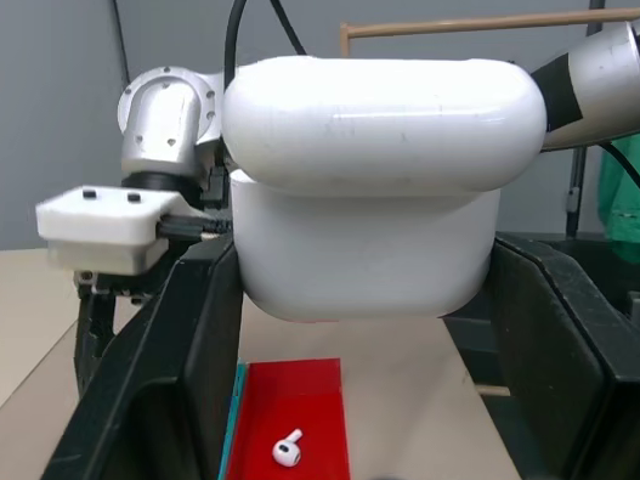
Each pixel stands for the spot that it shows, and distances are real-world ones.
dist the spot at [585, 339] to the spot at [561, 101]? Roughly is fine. 274 millimeters
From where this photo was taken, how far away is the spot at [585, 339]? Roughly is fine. 63 millimeters
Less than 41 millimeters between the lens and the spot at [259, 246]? no
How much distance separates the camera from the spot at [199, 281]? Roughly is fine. 77 millimeters
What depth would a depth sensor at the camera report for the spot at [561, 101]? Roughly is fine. 292 millimeters
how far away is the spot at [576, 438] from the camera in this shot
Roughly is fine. 65 millimeters
